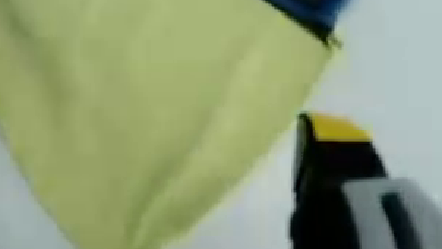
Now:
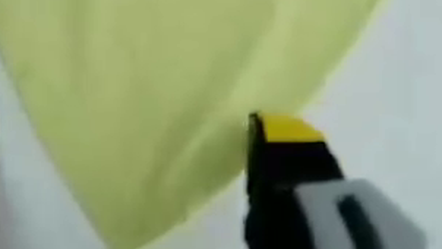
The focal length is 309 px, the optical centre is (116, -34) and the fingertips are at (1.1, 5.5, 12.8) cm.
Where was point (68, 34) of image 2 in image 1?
[54, 119]
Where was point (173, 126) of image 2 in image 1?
[146, 183]
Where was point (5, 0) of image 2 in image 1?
[0, 92]
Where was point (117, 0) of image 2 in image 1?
[93, 88]
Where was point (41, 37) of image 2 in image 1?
[33, 123]
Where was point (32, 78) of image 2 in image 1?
[31, 158]
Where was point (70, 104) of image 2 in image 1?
[61, 173]
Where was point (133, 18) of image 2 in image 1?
[108, 103]
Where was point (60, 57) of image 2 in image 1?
[50, 139]
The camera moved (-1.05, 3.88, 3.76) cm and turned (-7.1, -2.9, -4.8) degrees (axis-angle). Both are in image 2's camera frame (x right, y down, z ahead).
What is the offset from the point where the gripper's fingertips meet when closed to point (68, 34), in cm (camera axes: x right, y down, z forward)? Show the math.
In image 1: (54, 119)
Lens distortion: too large to triangulate
Depth by eye ~ 16.0 cm
Right of the camera = (x - centre x) * depth / focal length = (68 - 116) * 16.0 / 309 = -2.5 cm
Down from the camera = (y - centre y) * depth / focal length = (34 - (-34)) * 16.0 / 309 = 3.5 cm
From the fingertips = (right, down, depth) - fingertips = (-2.5, 3.5, 16.0) - (1.1, 5.5, 12.8) = (-3.6, -2.0, 3.2) cm
Between the fingers? no
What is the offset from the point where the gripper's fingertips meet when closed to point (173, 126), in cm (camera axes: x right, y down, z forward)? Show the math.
In image 1: (146, 183)
Lens distortion: too large to triangulate
Depth by eye ~ 12.1 cm
Right of the camera ~ 2.5 cm
Down from the camera ~ 7.0 cm
From the fingertips = (right, down, depth) - fingertips = (2.5, 7.0, 12.1) - (1.1, 5.5, 12.8) = (1.4, 1.5, -0.7) cm
Between the fingers? maybe
